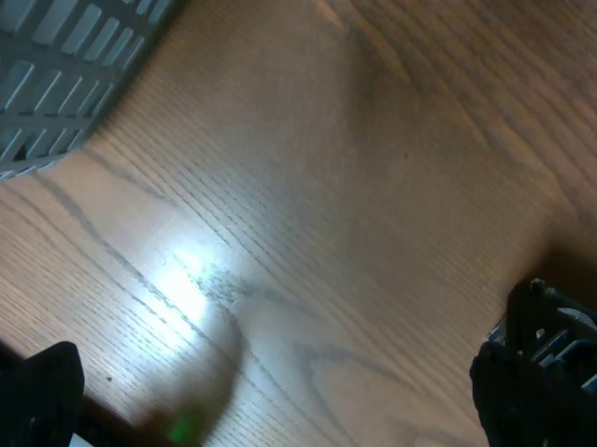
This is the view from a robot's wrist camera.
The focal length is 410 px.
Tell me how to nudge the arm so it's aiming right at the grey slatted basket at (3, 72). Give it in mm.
left 111 / up 56
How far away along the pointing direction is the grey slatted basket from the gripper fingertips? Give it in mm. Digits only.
105
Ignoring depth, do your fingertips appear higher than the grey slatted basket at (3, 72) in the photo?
no
